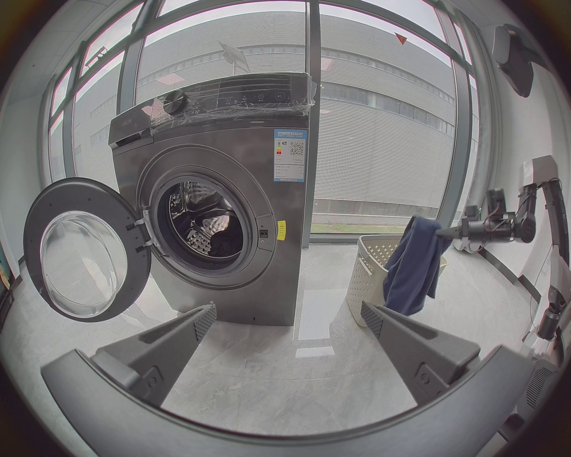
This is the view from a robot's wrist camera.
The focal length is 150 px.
Is point (208, 120) less than 0.61 m away from where the picture was taken? Yes or no?
Yes.
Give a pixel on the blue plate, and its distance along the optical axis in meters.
The camera can't see the blue plate from here.
